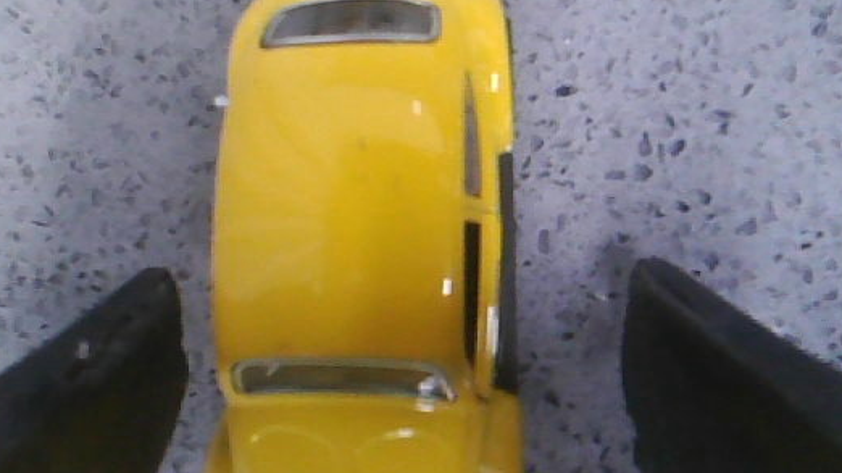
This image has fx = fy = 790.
Report fingertip-to-yellow beetle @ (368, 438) range. -> 1.5 cm
